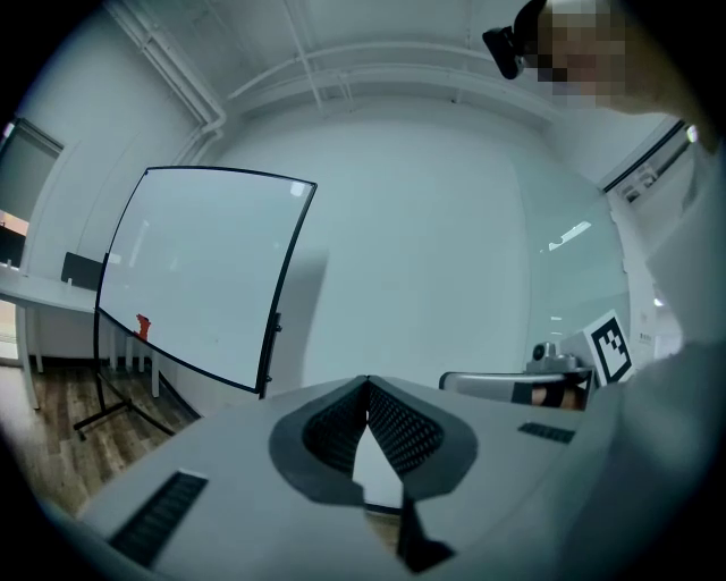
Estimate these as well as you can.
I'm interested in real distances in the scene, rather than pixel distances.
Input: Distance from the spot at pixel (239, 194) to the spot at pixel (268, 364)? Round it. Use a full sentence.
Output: The Euclidean distance from the spot at pixel (268, 364) to the spot at pixel (239, 194) measures 70 cm.
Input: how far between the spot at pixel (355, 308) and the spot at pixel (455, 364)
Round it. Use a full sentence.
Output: The real-world distance between the spot at pixel (355, 308) and the spot at pixel (455, 364) is approximately 60 cm.
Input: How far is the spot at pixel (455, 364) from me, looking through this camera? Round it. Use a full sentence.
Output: The depth of the spot at pixel (455, 364) is 78 cm.
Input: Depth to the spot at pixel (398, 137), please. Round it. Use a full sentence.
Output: The z-distance from the camera to the spot at pixel (398, 137) is 107 cm.
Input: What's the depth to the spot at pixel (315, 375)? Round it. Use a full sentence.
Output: The spot at pixel (315, 375) lies at roughly 82 cm from the camera.
